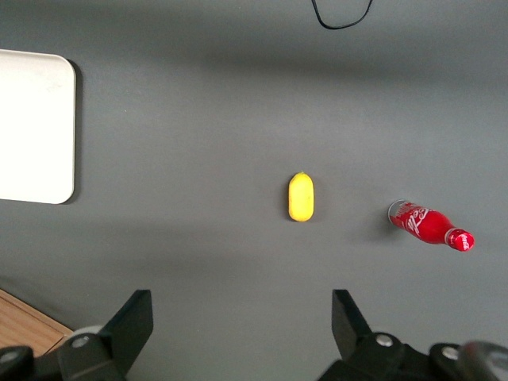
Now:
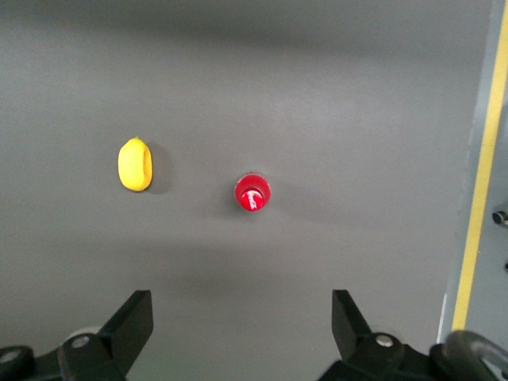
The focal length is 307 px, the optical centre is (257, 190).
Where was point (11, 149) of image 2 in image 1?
[182, 183]
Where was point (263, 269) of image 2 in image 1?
[407, 288]
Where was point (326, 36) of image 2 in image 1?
[477, 73]
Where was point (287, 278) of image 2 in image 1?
[428, 295]
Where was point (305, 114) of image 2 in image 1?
[453, 147]
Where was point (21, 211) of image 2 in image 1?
[189, 239]
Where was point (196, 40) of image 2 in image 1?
[356, 79]
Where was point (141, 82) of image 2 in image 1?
[304, 120]
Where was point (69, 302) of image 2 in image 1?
[229, 320]
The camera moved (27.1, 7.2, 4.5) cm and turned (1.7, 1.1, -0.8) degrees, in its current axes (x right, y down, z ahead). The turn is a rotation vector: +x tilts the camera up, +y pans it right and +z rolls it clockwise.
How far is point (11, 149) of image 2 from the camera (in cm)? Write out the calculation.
In image 1: (182, 183)
Lens distortion: small
Corrected for the turn = (182, 183) rotated by (-1.7, -1.1, 0.8) degrees = (176, 191)
Shift in x = 176 - 11 = 165 px
Pixels from centre = 176 - 257 = -81 px
Depth = (focal length * move right - pixels from centre * move ahead) / shift = (307 * 27.1 - (-81) * 4.5) / 165 = (8319.7 - (-364.5)) / 165 = 8684.2 / 165 = 52.6 cm
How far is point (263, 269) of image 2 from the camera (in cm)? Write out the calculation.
In image 1: (407, 288)
Lens distortion: small
Corrected for the turn = (407, 288) rotated by (-1.7, -1.1, 0.8) degrees = (400, 299)
Shift in x = 400 - 263 = 137 px
Pixels from centre = 400 - 257 = 143 px
Depth = (focal length * move right - pixels from centre * move ahead) / shift = (307 * 27.1 - 143 * 4.5) / 137 = (8319.7 - 643.5) / 137 = 7676.2 / 137 = 56.0 cm
